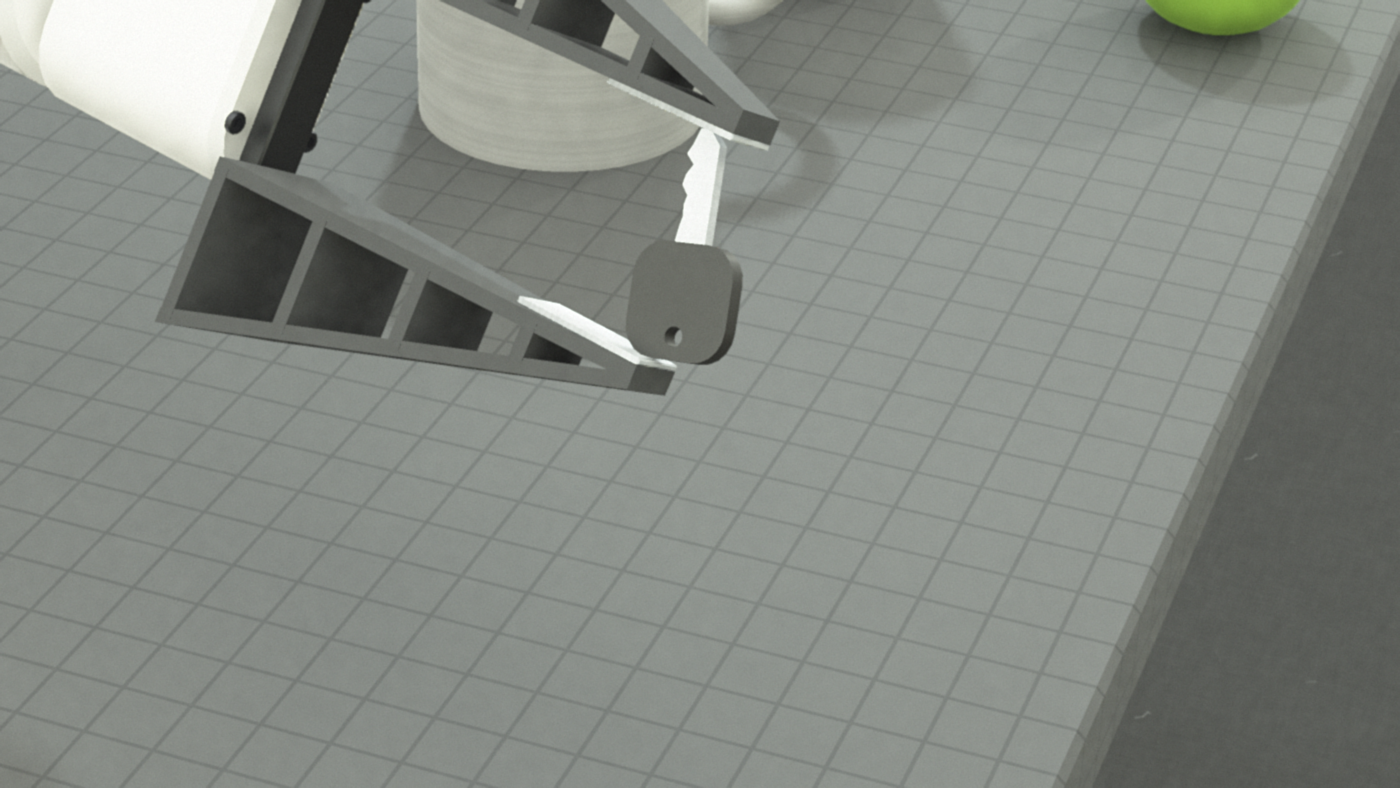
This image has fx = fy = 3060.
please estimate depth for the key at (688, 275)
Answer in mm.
about 577 mm
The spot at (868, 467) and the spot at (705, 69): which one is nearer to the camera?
the spot at (705, 69)
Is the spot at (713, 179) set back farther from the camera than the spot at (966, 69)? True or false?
false
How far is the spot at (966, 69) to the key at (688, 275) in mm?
about 380 mm
